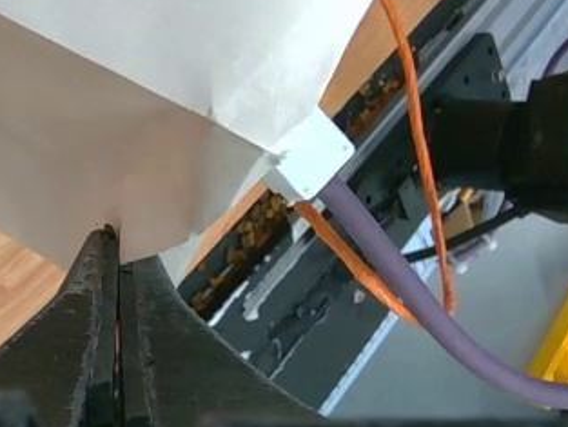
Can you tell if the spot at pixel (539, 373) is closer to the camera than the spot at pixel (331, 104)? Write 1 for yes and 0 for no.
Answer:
0
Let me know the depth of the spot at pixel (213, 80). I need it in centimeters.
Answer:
9.7cm
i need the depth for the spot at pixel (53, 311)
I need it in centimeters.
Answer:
9.9cm
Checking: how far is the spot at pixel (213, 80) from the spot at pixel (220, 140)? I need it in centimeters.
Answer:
0.8cm
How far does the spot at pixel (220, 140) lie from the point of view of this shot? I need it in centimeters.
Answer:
9.9cm
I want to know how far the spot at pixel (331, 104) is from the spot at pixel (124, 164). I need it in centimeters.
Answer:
41.1cm
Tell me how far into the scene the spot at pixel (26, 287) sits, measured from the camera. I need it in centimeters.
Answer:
36.2cm
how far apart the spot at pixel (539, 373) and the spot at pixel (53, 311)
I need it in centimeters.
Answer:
70.7cm
